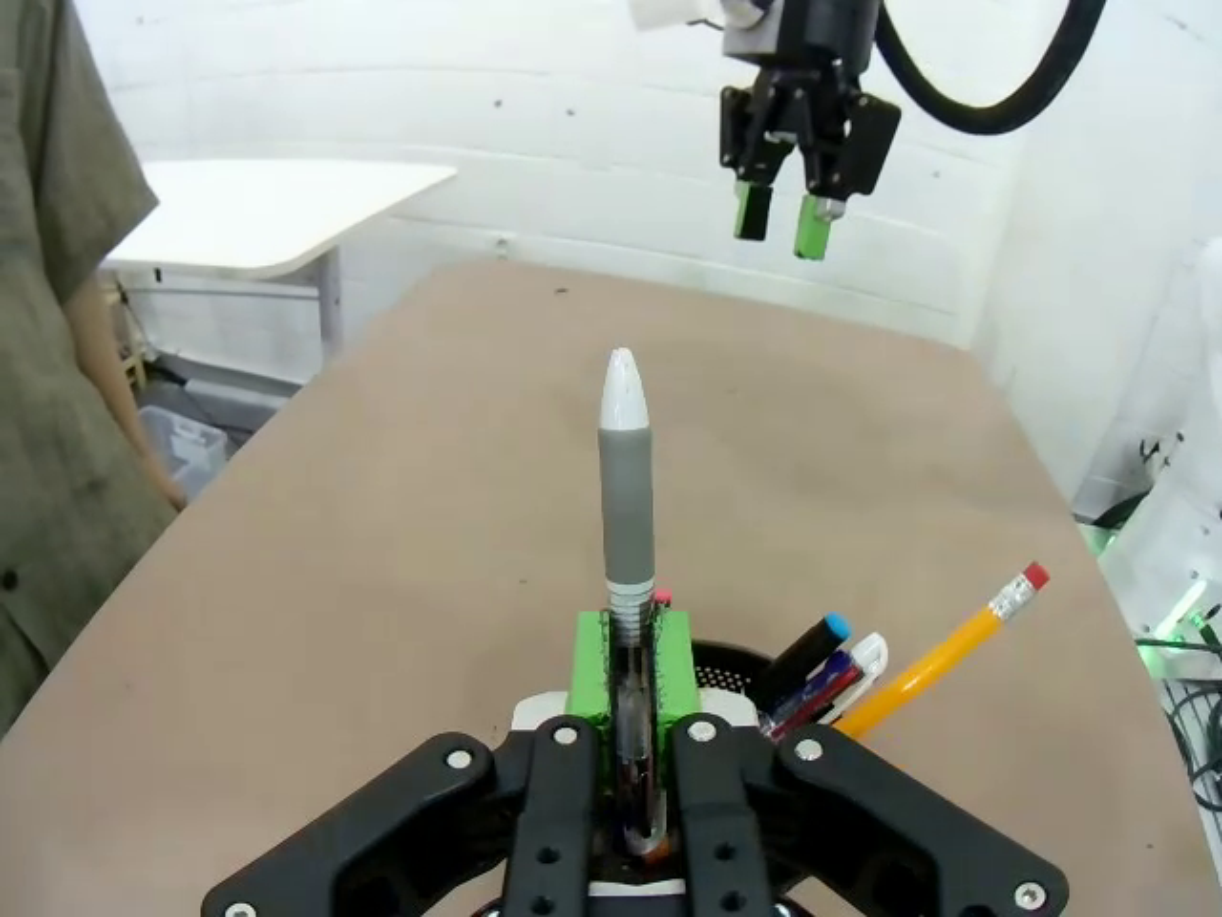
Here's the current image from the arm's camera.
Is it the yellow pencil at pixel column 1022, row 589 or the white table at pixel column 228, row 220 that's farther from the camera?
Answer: The white table.
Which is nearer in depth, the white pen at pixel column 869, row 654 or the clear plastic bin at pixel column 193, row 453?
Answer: The white pen.
